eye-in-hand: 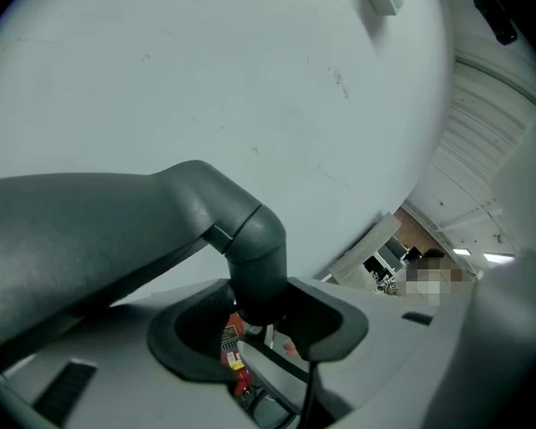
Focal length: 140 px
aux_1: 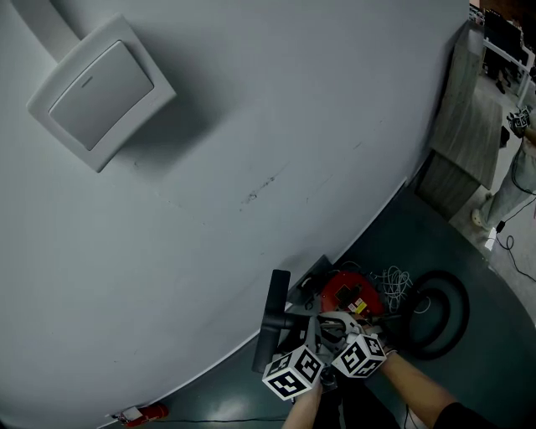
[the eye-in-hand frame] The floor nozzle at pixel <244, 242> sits 2.9 in from the camera.
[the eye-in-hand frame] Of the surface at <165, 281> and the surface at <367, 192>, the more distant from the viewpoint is the surface at <367, 192>.
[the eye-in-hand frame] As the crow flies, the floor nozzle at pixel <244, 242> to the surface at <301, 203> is 12.1 in.
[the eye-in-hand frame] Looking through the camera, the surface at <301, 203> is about 14.2 in away.
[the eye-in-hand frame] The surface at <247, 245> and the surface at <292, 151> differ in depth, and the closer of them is the surface at <247, 245>.
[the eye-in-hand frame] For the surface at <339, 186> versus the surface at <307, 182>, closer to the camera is the surface at <307, 182>.
